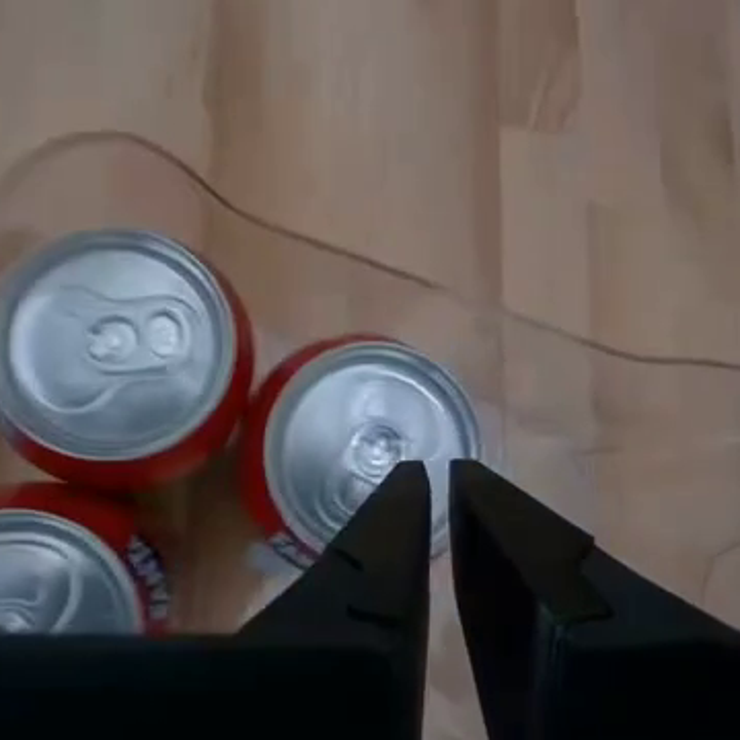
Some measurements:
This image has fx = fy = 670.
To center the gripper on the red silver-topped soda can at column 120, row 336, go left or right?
Left.
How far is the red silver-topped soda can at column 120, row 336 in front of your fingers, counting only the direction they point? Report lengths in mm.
49 millimetres.
